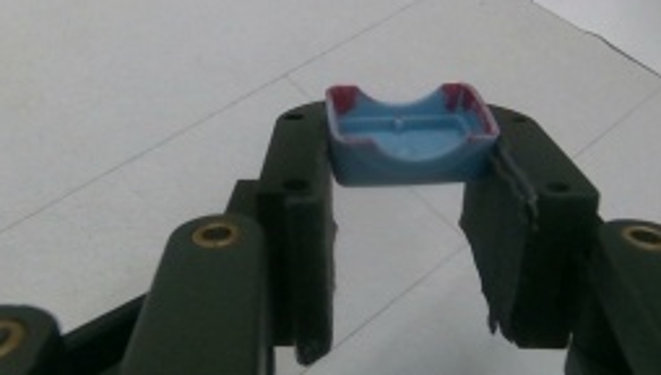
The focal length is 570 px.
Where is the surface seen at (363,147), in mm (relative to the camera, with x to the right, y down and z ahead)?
(6, -7, 103)

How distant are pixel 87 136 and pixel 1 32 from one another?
0.076 m

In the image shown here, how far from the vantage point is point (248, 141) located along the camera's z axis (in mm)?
189

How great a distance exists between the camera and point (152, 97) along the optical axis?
0.204 metres

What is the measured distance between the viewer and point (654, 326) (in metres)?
0.061

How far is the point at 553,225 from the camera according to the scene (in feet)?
0.270

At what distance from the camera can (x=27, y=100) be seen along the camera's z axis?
20.8 cm

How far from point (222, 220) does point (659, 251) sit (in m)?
0.061

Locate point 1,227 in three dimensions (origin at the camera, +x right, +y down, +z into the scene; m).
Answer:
(-0.099, 0.012, 0.175)

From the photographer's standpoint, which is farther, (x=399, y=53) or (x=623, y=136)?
(x=399, y=53)

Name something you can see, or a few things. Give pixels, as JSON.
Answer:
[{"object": "small blue cap", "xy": [409, 136]}]

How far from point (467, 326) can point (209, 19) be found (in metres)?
0.157

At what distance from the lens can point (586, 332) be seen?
0.081 metres

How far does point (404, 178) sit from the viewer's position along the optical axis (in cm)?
10.3

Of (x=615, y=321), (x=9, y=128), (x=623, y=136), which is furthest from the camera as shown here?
(x=9, y=128)

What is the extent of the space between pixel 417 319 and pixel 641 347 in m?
0.086

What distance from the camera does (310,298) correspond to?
3.44 inches

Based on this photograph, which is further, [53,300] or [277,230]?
[53,300]
